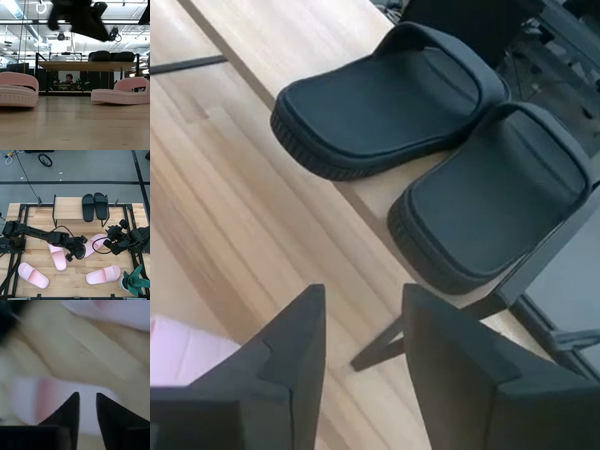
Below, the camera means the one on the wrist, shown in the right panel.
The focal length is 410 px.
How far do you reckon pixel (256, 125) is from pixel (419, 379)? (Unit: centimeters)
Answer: 42.2 centimeters
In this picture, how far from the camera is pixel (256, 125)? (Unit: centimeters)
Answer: 45.7 centimeters
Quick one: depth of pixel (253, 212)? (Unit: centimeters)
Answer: 39.2 centimeters
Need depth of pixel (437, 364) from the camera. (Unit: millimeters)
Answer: 81 millimeters
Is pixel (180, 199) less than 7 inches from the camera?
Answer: no
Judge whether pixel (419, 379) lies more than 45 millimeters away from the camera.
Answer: yes
